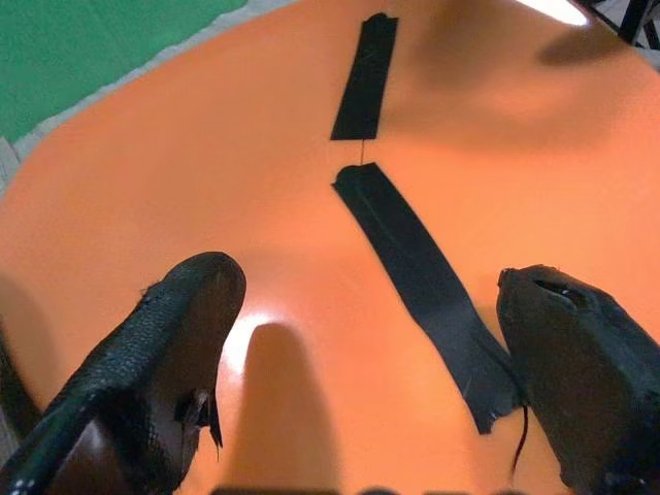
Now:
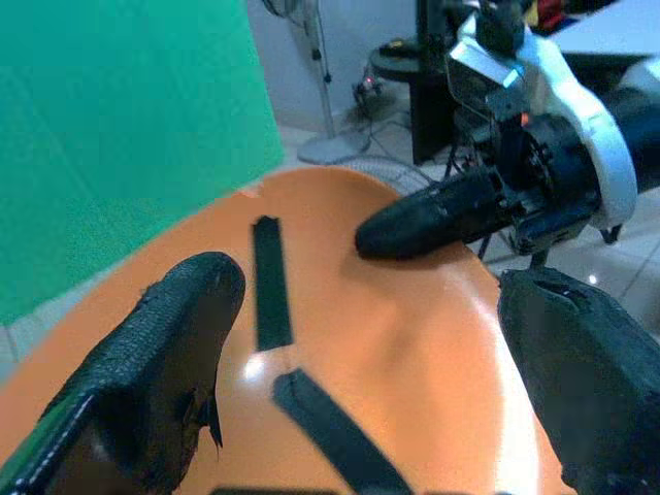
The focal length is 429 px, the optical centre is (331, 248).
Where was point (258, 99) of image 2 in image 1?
out of view
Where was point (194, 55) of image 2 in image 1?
out of view
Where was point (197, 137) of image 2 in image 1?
out of view
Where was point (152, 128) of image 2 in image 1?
out of view
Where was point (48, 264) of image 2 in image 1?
[16, 47]
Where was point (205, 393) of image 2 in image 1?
on the gripper
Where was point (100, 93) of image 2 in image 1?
out of view
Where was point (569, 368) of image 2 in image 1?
on the gripper
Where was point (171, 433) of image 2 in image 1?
on the gripper
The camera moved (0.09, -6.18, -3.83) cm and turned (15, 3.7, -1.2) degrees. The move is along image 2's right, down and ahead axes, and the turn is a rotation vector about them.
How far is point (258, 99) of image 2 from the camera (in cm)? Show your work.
Same point in image 1: out of view, so can't triangulate
Depth ≈ 35.9 cm
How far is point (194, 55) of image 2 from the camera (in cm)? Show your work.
Same point in image 1: out of view, so can't triangulate
Depth ≈ 30.8 cm
